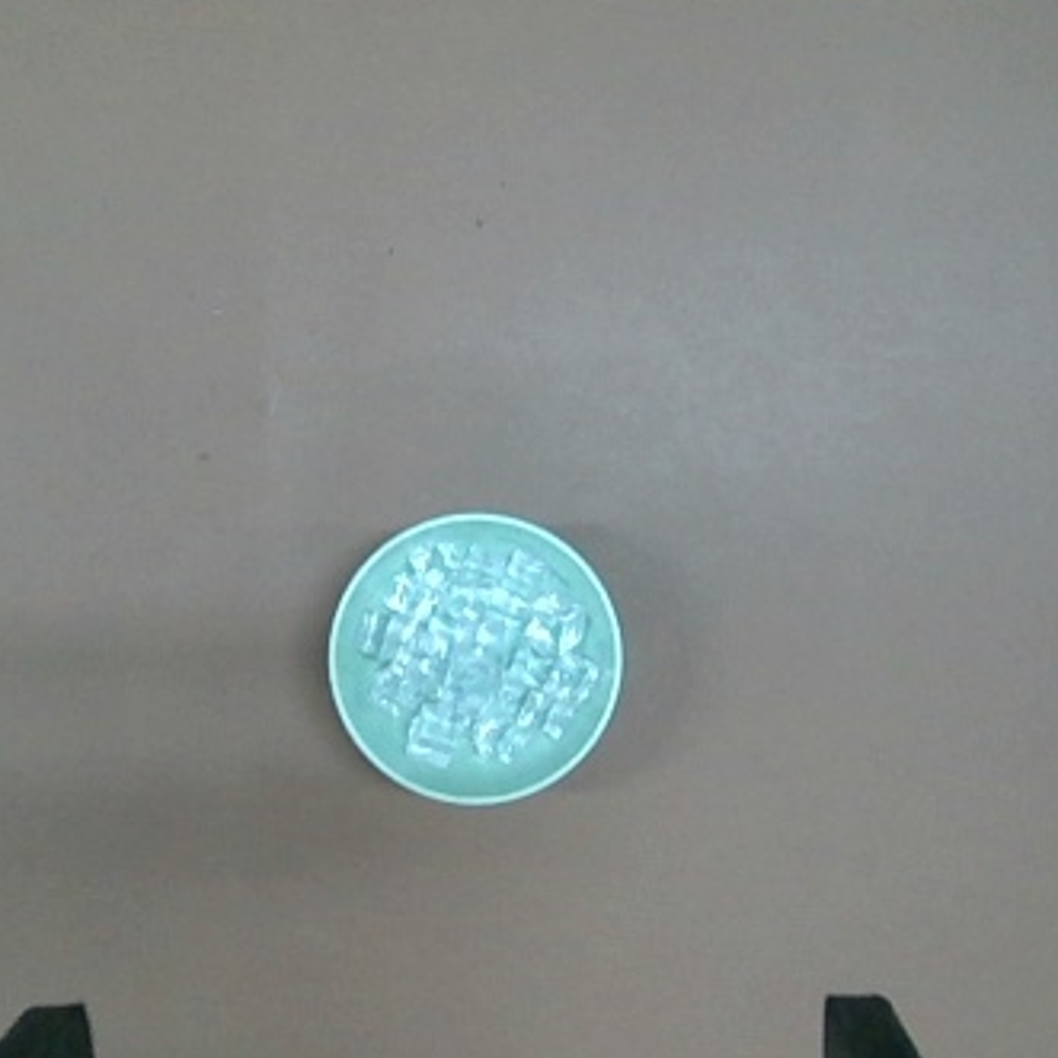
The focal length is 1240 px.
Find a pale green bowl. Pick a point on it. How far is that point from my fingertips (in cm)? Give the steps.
Where the fingertips would meet: at (459, 1021), depth ≈ 16.4 cm
Pale green bowl: at (474, 781), depth ≈ 59.3 cm
Forward = object depth - fingertip depth = 59.3 - 16.4 = 42.9 cm
Right of the fingertips ≈ -2.1 cm
Down from the fingertips ≈ 4.1 cm
Total distance = √(forward² + right² + down²) = √(42.9² + (-2.1)² + 4.1²) = 43.1 cm
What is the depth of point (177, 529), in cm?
61.4
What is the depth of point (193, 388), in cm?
60.9
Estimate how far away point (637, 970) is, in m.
0.635
